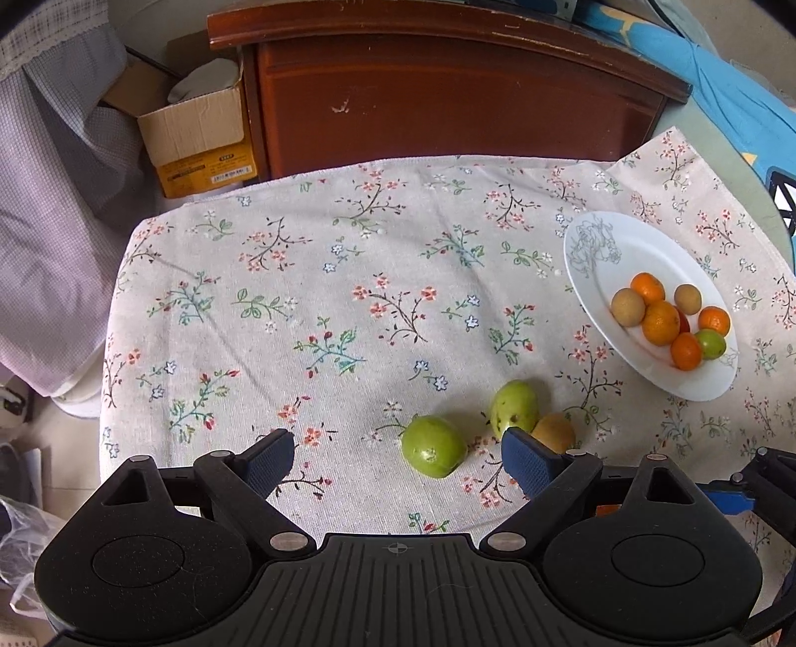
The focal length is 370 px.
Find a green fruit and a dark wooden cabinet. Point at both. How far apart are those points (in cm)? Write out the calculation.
Green fruit: pixel (433, 446), depth ~ 17.2 cm
Dark wooden cabinet: pixel (447, 100), depth ~ 27.1 cm
Difference in the image plane ~ 26.2 cm
Depth difference = 27.1 - 17.2 = 9.9 cm
Straight-line distance = sqrt(difference in the image plane**2 + depth difference**2) = sqrt(26.2**2 + 9.9**2) = 28.0 cm
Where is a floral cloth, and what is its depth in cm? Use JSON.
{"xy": [324, 298], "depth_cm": 24.3}
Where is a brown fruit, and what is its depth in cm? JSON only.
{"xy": [556, 432], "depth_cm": 18.4}
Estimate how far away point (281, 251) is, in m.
0.26
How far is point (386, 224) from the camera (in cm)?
28.1
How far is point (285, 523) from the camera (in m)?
0.07
